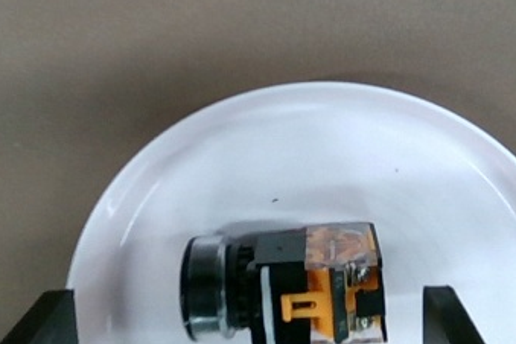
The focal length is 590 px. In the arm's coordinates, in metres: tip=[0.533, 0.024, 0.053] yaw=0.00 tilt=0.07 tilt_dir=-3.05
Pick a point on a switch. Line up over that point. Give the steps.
Switch: at (285, 283)
Where the gripper would land: (260, 255)
Offset right in the image: about 0.009 m
Offset up in the image: about -0.008 m
Image right, in the arm's axes = (cos(yaw), sin(yaw)) = (cos(0.00), sin(0.00)) = (1.000, 0.000)
Image up, in the arm's axes = (-sin(yaw), cos(yaw)) = (0.000, 1.000)
Move = offset right * image right + offset up * image up = 0.009 * (1.000, 0.000) + (-0.008) * (0.000, 1.000) = (0.009, -0.008) m
New position = tip + move = (0.533, 0.024) + (0.009, -0.008) = (0.542, 0.016) m
Length of the move = sqrt(0.009^2 + (-0.008)^2) = 0.012 m
Already lined up (within 0.02 m)? 0.012 < 0.02, so yes
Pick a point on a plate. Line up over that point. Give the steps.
Plate: at (405, 175)
Where the gripper would land: (260, 255)
Offset right in the image: about 0.051 m
Offset up in the image: about 0.020 m
Image right, in the arm's axes = (cos(yaw), sin(yaw)) = (cos(0.00), sin(0.00)) = (1.000, 0.000)
Image up, in the arm's axes = (-sin(yaw), cos(yaw)) = (0.000, 1.000)
Move = offset right * image right + offset up * image up = 0.051 * (1.000, 0.000) + 0.020 * (0.000, 1.000) = (0.051, 0.020) m
New position = tip + move = (0.533, 0.024) + (0.051, 0.020) = (0.584, 0.044) m
Length of the move = sqrt(0.051^2 + 0.020^2) = 0.055 m
Already lined up (within 0.02 m)? 0.055 >= 0.02, so no
